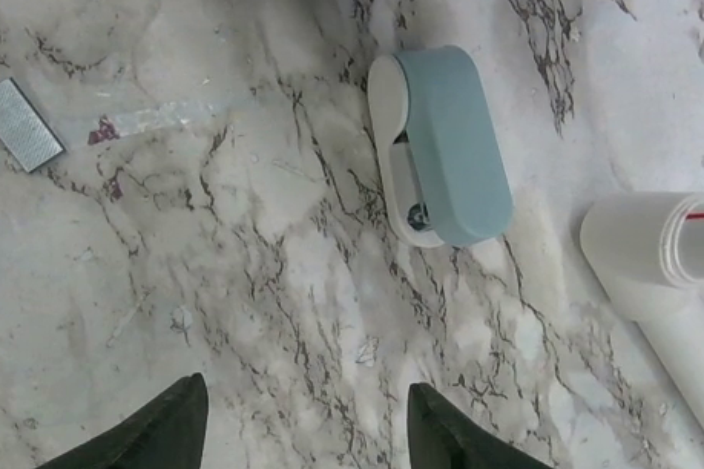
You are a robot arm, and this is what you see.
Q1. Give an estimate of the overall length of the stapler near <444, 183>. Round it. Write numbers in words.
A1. Six centimetres

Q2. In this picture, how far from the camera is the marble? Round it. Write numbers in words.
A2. Eighteen centimetres

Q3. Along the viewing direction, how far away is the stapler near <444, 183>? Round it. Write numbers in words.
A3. Eighteen centimetres

